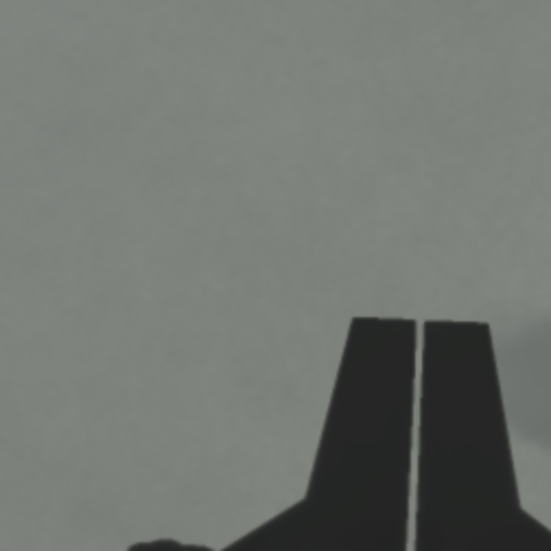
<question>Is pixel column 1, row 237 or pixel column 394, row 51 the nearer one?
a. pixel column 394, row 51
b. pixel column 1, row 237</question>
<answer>a</answer>
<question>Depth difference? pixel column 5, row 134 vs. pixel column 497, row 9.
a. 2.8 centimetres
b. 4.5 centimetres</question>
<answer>a</answer>
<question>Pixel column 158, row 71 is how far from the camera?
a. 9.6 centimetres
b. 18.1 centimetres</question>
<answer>b</answer>
